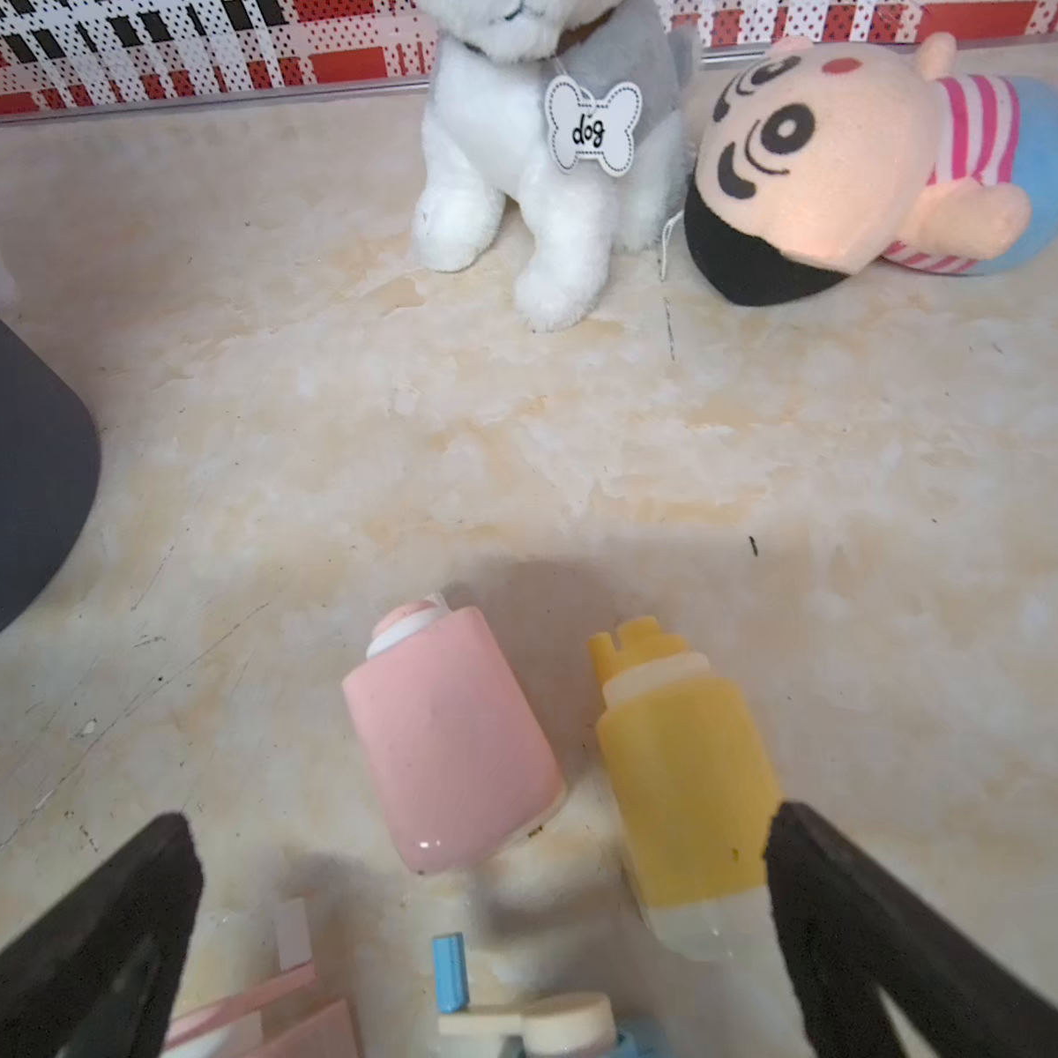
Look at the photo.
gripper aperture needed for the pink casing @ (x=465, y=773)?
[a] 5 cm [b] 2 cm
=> a
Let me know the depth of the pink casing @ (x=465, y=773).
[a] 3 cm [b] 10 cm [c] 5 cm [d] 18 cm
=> d
